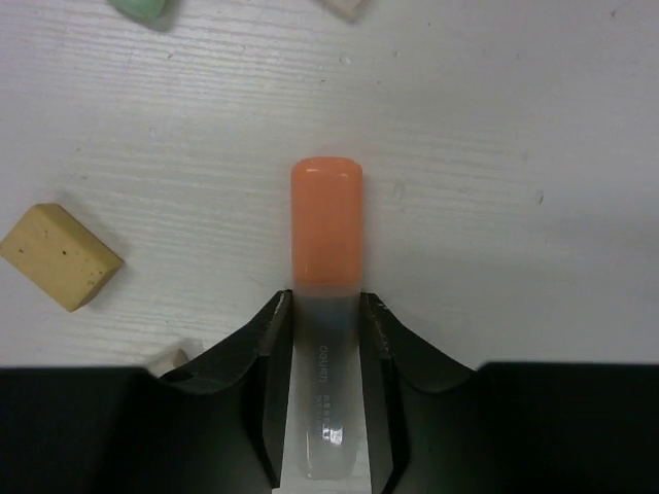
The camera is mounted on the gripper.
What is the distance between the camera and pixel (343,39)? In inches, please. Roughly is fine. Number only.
5
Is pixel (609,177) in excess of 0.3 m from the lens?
No
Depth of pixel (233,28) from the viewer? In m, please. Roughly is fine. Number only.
0.14
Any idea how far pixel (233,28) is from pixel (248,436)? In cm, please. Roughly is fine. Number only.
13
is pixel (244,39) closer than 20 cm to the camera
Yes
